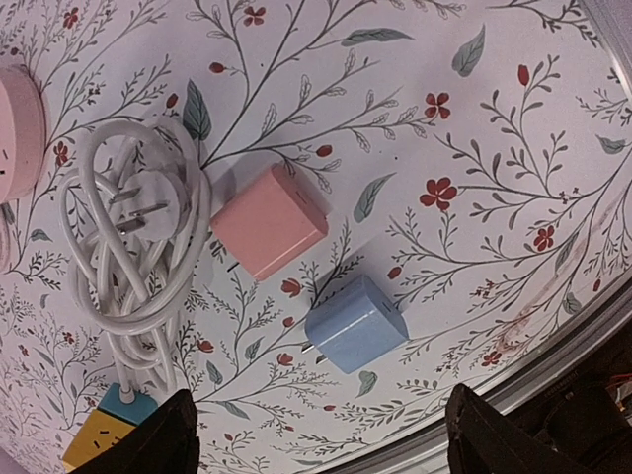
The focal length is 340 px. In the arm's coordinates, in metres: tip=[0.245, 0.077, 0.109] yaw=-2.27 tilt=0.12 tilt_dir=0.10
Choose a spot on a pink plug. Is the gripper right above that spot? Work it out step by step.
Pink plug: at (269, 220)
Where the gripper would land: (335, 267)
Error right in the picture ≈ -0.029 m
Error up in the picture ≈ 0.036 m
Picture right, in the arm's axes = (cos(yaw), sin(yaw)) = (cos(-2.27), sin(-2.27)) = (-0.644, -0.765)
Picture up, in the arm's axes = (-sin(yaw), cos(yaw)) = (0.765, -0.644)
Move = error right × picture right + error up × picture up = -0.029 × (-0.644, -0.765) + 0.036 × (0.765, -0.644) = (0.046, -0.001) m
Target = tip + move = (0.245, 0.077) + (0.046, -0.001) = (0.291, 0.076) m
Length of the move = √(0.046² + (-0.001)²) = 0.046 m
Lined up (within 0.02 m)? 0.046 ≥ 0.02, so no
